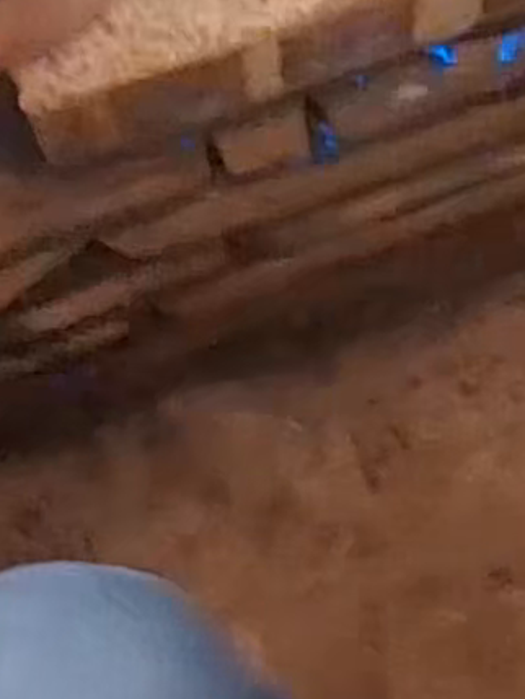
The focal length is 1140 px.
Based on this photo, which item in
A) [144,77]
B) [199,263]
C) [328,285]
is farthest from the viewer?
[328,285]

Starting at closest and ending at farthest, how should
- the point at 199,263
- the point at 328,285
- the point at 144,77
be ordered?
the point at 144,77, the point at 199,263, the point at 328,285

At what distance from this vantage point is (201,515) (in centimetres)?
67.3

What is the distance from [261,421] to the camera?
68.2 centimetres

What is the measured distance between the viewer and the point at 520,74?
17.98 inches

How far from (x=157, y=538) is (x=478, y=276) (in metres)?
0.244

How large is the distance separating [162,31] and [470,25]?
11.6cm

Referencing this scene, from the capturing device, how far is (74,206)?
0.449 metres

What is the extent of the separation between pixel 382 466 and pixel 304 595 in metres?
0.085

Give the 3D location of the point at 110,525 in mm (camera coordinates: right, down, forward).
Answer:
(-87, 100, 670)

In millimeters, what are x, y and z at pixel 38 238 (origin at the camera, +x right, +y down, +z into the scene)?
(-92, -46, 466)

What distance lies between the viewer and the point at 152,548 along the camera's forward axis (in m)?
0.669

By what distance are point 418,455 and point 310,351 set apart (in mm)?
88

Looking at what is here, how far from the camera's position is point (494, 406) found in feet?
2.210

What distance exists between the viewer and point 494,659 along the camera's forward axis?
602 millimetres

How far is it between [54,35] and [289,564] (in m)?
0.396

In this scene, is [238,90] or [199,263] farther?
[199,263]

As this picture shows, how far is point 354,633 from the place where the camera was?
0.655 m

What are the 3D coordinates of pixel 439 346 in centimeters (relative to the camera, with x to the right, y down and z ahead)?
(10.6, -0.2, 68.2)

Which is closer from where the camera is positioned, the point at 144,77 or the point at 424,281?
the point at 144,77

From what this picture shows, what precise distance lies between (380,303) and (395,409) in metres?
0.064

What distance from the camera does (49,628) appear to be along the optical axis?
0.928 feet

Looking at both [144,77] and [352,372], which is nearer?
[144,77]
